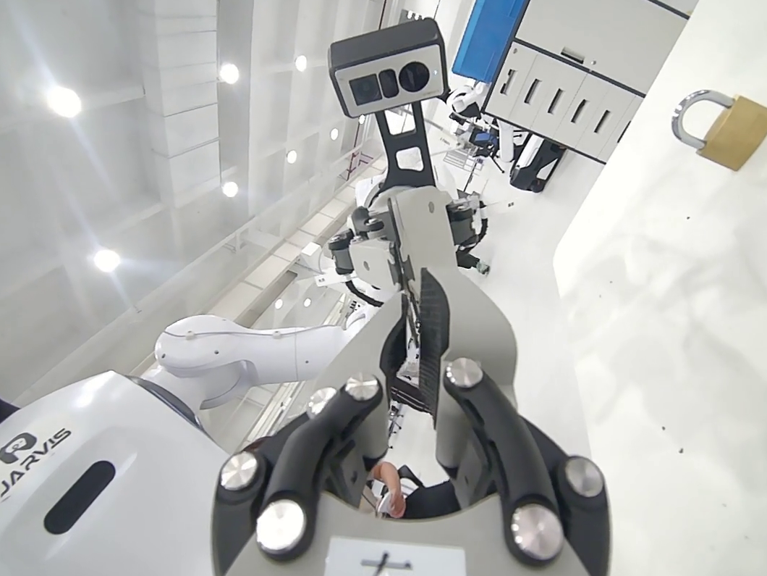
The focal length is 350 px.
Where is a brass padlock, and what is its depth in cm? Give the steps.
Location: (742, 127)
Edges: (677, 105), (760, 144)
Span in the image = √((760 − 677)² + (144 − 105)²) = 92 px
Real span ≈ 6.4 cm
Depth = focal length × real span ÷ span in the image = 350 × 6.4 ÷ 92 = 24.3 cm
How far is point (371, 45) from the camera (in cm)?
19.4
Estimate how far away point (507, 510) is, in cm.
6.2
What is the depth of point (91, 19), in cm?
270.8
